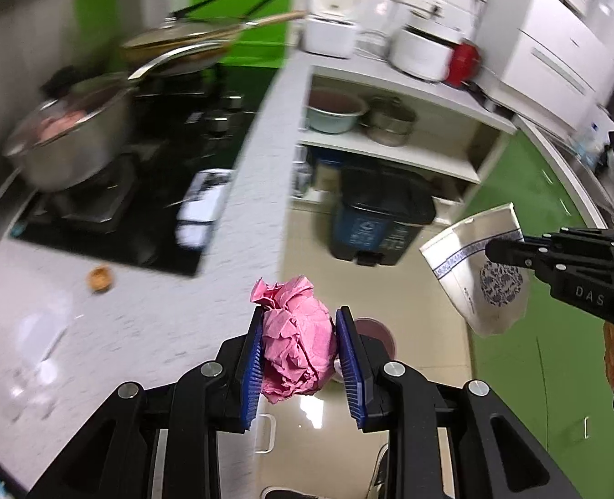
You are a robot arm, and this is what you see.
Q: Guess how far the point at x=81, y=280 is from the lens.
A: 11.1 in
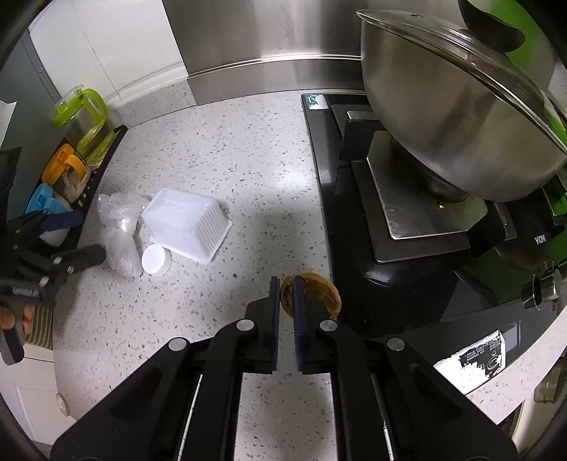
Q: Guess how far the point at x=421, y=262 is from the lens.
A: 6.5 in
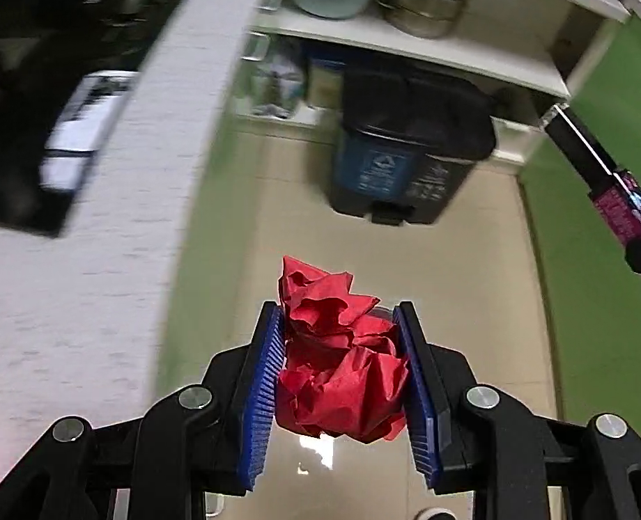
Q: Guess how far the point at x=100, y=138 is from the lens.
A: 12.9 in
